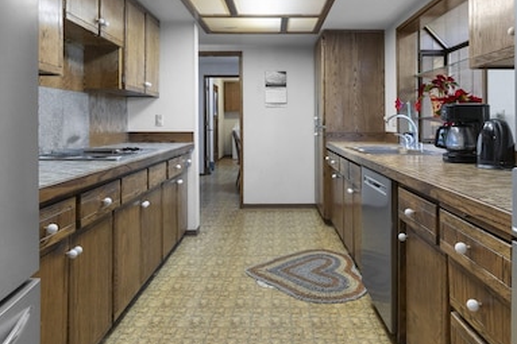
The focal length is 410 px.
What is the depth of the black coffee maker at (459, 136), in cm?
219.3
